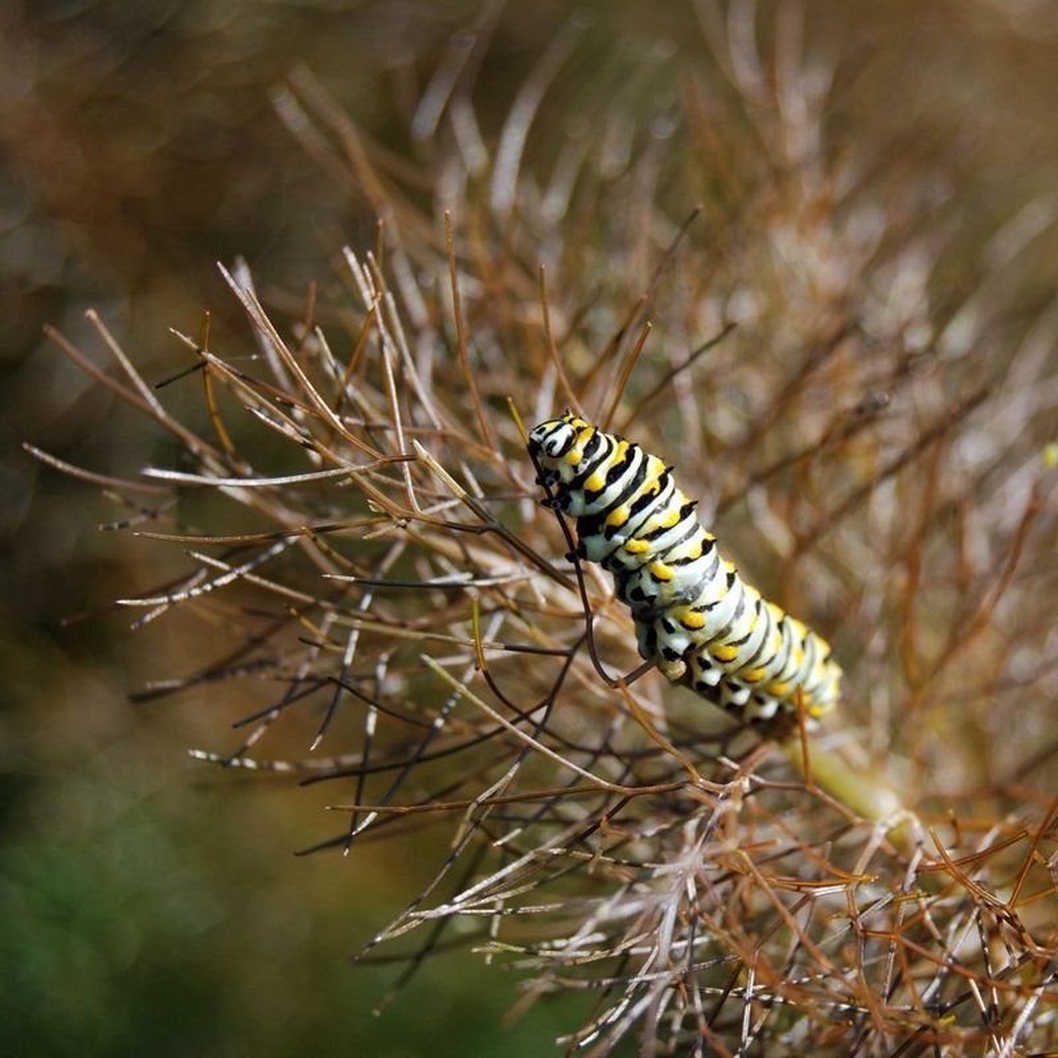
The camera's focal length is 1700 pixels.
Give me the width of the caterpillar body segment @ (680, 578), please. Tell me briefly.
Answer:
Approximately 0.9 centimetres.
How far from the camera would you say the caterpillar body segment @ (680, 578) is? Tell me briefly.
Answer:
Estimated at 14.0 centimetres.
